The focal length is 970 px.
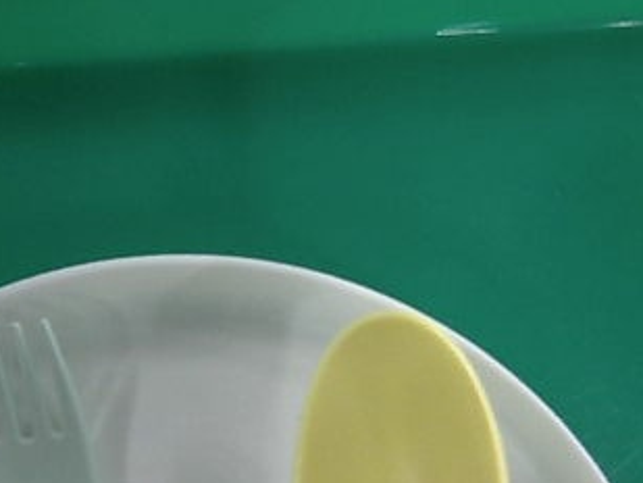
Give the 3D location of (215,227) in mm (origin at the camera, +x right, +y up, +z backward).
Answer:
(-22, 3, -199)

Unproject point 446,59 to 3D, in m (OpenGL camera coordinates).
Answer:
(0.026, 0.038, -0.200)

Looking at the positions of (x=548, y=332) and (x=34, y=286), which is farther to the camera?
(x=548, y=332)

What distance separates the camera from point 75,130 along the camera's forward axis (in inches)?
7.76

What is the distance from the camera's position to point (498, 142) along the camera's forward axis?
201 millimetres

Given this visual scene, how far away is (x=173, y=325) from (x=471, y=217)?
65 millimetres

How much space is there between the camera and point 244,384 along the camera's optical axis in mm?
193

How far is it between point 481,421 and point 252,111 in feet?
0.270

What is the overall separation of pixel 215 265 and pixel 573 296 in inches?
3.02

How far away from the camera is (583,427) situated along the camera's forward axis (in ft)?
0.662

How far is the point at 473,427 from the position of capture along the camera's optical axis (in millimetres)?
152

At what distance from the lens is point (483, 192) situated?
0.660 ft

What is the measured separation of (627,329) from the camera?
0.202m

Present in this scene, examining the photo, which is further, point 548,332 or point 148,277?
point 548,332

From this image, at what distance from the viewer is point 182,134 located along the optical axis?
198 millimetres

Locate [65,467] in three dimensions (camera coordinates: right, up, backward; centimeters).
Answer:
(-5.0, -4.4, -18.6)

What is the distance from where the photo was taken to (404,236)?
0.201 meters

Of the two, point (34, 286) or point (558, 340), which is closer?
point (34, 286)

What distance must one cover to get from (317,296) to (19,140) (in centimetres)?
7.0

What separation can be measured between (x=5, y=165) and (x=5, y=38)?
0.085 feet

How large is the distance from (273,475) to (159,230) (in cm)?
5.5
